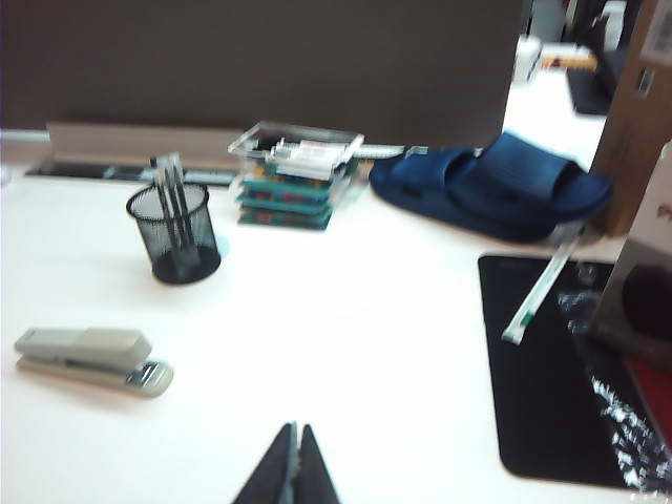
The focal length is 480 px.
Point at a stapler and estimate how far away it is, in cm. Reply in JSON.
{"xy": [92, 361], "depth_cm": 46.6}
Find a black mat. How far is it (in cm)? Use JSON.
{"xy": [557, 368], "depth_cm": 45.1}
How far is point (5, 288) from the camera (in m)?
0.578
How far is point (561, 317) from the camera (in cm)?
49.9
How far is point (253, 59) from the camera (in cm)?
74.7
